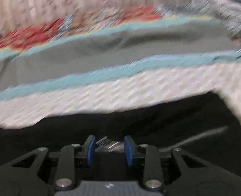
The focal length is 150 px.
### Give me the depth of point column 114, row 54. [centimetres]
From the lens, point column 114, row 54 is about 62.2 cm away.

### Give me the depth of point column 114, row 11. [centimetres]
From the lens, point column 114, row 11 is about 96.7 cm away.

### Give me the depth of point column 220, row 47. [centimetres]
From the lens, point column 220, row 47 is about 51.0 cm away.

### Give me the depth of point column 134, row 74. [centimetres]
From the lens, point column 134, row 74 is about 47.0 cm away.

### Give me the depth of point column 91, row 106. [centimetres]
From the lens, point column 91, row 106 is about 38.6 cm away.

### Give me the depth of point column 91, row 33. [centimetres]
From the lens, point column 91, row 33 is about 67.9 cm away.

